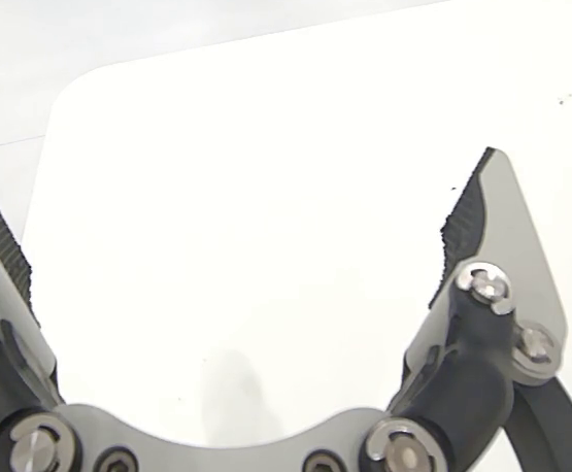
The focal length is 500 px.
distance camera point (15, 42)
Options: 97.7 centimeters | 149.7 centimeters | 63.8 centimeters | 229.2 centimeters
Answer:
149.7 centimeters
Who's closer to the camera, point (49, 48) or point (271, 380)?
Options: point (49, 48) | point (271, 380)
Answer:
point (271, 380)
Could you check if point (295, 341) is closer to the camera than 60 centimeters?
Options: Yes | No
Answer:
Yes
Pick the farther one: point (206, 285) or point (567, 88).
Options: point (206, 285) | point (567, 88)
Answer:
point (567, 88)
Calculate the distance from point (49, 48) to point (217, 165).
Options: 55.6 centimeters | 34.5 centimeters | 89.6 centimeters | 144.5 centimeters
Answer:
144.5 centimeters
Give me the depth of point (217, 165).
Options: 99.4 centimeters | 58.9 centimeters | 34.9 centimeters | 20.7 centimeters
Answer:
34.9 centimeters
